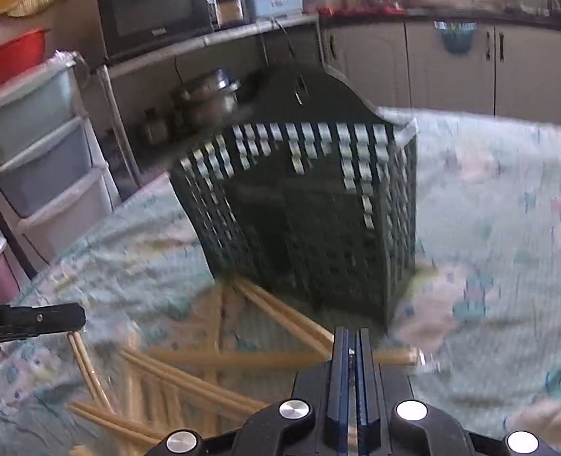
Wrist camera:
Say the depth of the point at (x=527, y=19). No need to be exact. 105 centimetres
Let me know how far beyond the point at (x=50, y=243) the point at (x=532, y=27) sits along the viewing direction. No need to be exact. 20 centimetres
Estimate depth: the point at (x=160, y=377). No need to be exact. 24 centimetres
